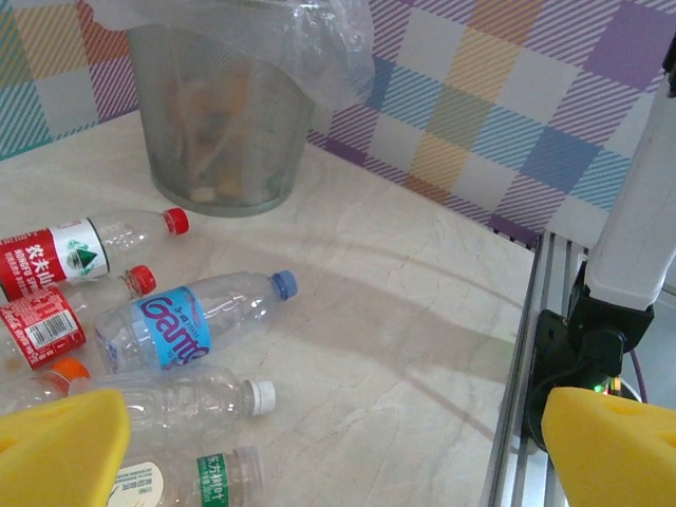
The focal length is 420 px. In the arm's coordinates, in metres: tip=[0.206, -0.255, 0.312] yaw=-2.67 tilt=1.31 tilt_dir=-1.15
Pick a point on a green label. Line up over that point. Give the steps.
Green label: pixel (209, 465)
Going straight down, the gripper lands: below the picture
Offset right in the picture: about -0.042 m
Offset up in the picture: about 0.079 m
Picture right, in the arm's axes = (cos(yaw), sin(yaw)) = (cos(-2.67), sin(-2.67)) = (-0.891, -0.454)
Picture up, in the arm's axes = (-sin(yaw), cos(yaw)) = (0.454, -0.891)
Move = offset right * picture right + offset up * picture up = -0.042 * (-0.891, -0.454) + 0.079 * (0.454, -0.891) = (0.073, -0.051) m
New position = tip + move = (0.206, -0.255) + (0.073, -0.051) = (0.279, -0.306) m
Length of the move = sqrt(0.073^2 + (-0.051)^2) = 0.089 m
Lined up before the move (within 0.02 m)? 0.089 >= 0.02, so no
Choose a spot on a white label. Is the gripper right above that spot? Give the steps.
White label: pixel (78, 245)
Going straight down, the gripper lands: below the picture
Offset right in the picture: about -0.211 m
Offset up in the picture: about 0.267 m
Picture right, in the arm's axes = (cos(yaw), sin(yaw)) = (cos(-2.67), sin(-2.67)) = (-0.891, -0.454)
Picture up, in the arm's axes = (-sin(yaw), cos(yaw)) = (0.454, -0.891)
Move = offset right * picture right + offset up * picture up = -0.211 * (-0.891, -0.454) + 0.267 * (0.454, -0.891) = (0.309, -0.142) m
New position = tip + move = (0.206, -0.255) + (0.309, -0.142) = (0.515, -0.397) m
Length of the move = sqrt(0.309^2 + (-0.142)^2) = 0.340 m
Lined up (within 0.02 m)? 0.340 >= 0.02, so no
